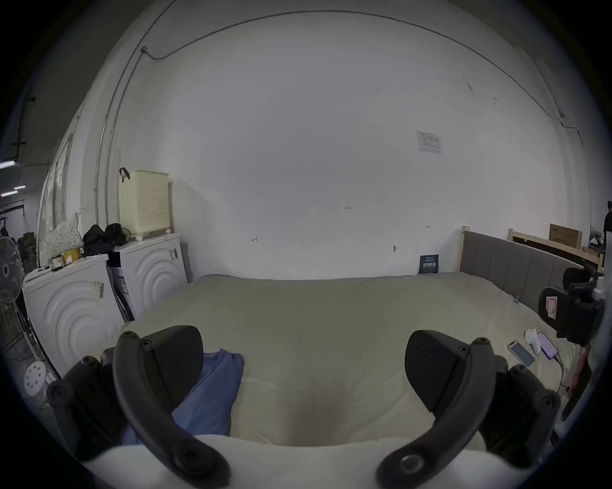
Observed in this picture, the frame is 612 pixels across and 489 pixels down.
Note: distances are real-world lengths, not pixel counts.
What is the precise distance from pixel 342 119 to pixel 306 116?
0.803ft

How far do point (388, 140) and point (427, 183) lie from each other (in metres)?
0.413

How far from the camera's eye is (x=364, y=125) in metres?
1.021

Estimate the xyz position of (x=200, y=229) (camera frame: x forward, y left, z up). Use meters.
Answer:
(1.256, 0.825, 0.126)

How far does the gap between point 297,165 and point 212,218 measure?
0.735 meters

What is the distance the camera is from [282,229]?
3.950ft

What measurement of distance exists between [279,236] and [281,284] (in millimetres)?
327

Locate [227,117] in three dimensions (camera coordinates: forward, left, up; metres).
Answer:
(1.058, 0.596, 0.965)

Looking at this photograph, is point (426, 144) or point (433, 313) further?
point (426, 144)

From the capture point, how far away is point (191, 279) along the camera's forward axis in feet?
4.432

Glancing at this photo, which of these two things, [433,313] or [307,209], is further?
[307,209]

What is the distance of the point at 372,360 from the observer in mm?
460

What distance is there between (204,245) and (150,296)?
1.908ft

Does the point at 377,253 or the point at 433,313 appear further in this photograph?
the point at 377,253

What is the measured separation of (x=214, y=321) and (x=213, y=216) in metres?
0.823

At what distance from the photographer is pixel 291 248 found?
4.016 ft

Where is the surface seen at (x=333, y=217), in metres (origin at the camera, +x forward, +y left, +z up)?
(1.164, -0.176, 0.183)

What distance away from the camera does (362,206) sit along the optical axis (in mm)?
1135

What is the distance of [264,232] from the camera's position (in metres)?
1.218

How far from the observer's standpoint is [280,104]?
1.022 metres

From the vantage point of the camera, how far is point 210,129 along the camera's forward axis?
1.084m
